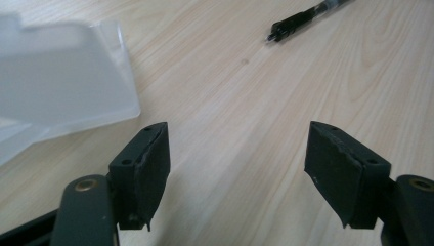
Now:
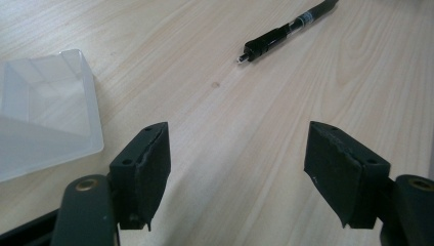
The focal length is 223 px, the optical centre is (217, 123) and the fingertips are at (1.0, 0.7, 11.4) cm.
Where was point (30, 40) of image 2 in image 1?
[65, 16]
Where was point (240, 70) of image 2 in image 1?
[267, 49]
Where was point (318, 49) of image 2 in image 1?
[343, 33]
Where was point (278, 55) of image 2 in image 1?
[304, 37]
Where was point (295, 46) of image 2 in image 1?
[320, 30]
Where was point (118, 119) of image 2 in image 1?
[152, 89]
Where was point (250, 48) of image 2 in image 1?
[278, 28]
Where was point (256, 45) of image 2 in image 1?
[284, 25]
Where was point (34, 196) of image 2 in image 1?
[77, 153]
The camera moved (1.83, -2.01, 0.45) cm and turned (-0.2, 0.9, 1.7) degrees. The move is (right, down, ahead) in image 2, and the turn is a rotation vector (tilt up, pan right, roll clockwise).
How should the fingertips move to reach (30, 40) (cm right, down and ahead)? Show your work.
Same point in image 1: (65, 16)
Lens distortion: small
Without the rotation = (65, 16) rotated by (0.2, -0.9, -1.7) degrees = (56, 19)
Parallax in x = 56 − 30 = 26 px
Pixels from centre = 56 − 217 = -161 px
Depth = (focal length × move right − pixels from centre × move ahead) / parallax = (223 × 1.83 − (-161) × 0.45) / 26 = (408.09 − (-72.45)) / 26 = 480.54 / 26 = 18.5 cm
Right of the camera ≈ -15.7 cm
Down from the camera ≈ -6.9 cm
From the fingertips = (right, down, depth) − fingertips = (-15.7, -6.9, 18.5) − (1.0, 0.7, 11.4) = (-16.7, -7.6, 7.1) cm
Is that point where the fingertips would close? no
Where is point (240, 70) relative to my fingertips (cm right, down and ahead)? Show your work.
Same point in image 1: (267, 49)
Lens distortion: small
Without the rotation = (267, 49) rotated by (0.2, -0.9, -1.7) degrees = (261, 47)
Parallax in y = 47 − 70 = -23 px
Pixels from centre = 47 − 123 = -76 px
Depth = (focal length × move down − pixels from centre × move ahead) / parallax = (223 × (-2.01) − (-76) × 0.45) / (-23) = (-448.23 − (-34.2)) / (-23) = -414.03 / (-23) = 18.0 cm
Right of the camera = (x − centre x) × depth / focal length = (240 − 217) × 18.0 / 223 = 1.9 cm
Down from the camera = (y − centre y) × depth / focal length = (70 − 123) × 18.0 / 223 = -4.3 cm
From the fingertips = (right, down, depth) − fingertips = (1.9, -4.3, 18.0) − (1.0, 0.7, 11.4) = (0.9, -5.0, 6.6) cm
Is that point where the fingertips would close? no
